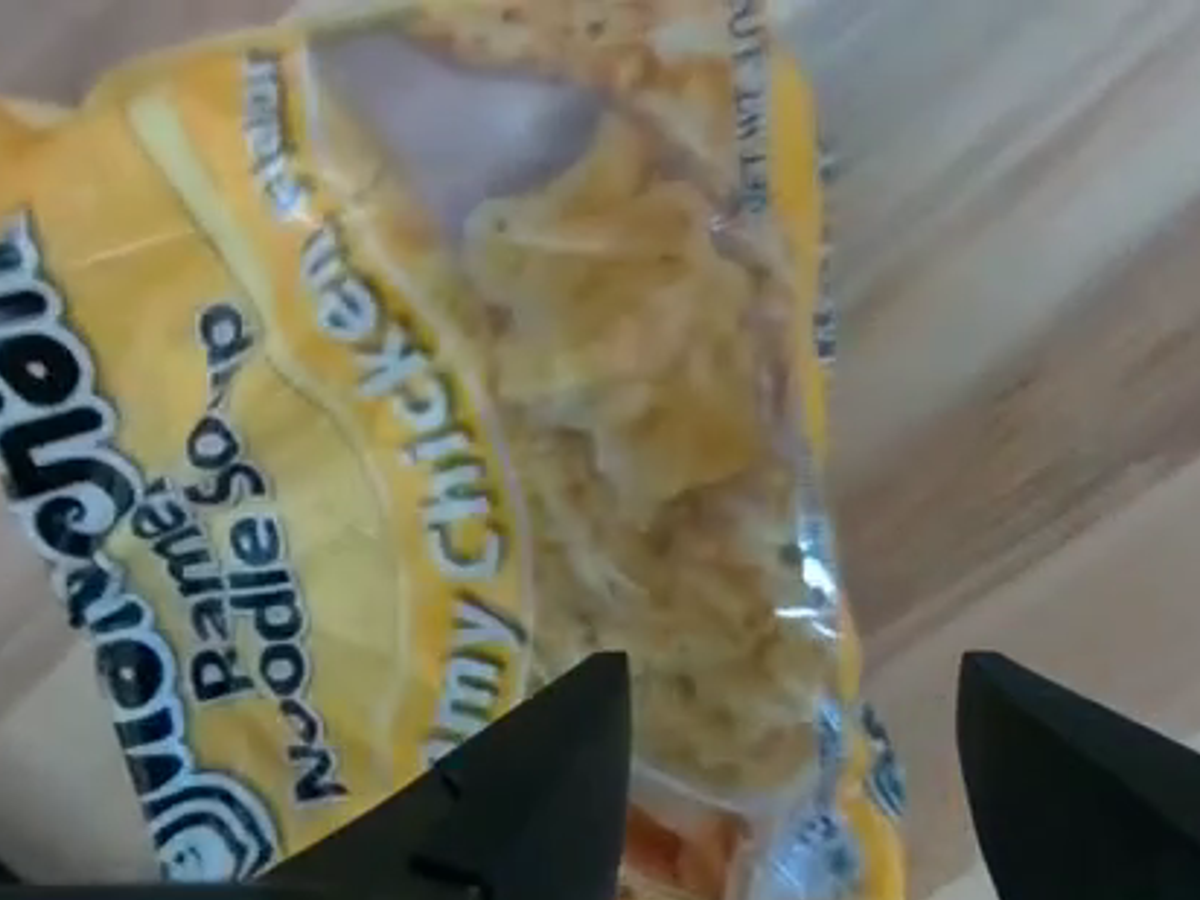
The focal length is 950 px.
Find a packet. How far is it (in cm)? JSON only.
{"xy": [383, 304], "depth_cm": 10.7}
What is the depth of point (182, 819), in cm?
12.3
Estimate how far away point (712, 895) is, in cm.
12.5
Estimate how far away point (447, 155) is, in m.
0.10
